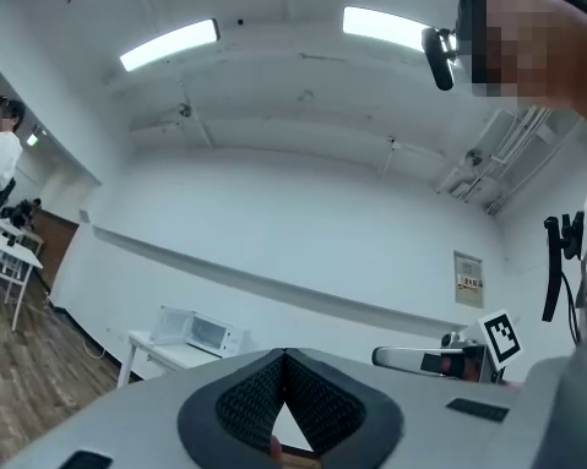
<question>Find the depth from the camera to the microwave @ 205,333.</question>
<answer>1.36m.</answer>
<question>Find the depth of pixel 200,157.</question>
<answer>2.48m.</answer>
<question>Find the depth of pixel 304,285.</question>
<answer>1.55m.</answer>
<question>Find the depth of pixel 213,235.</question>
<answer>1.82m.</answer>
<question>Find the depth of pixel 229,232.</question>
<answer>1.84m.</answer>
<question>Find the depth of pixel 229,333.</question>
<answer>1.16m.</answer>
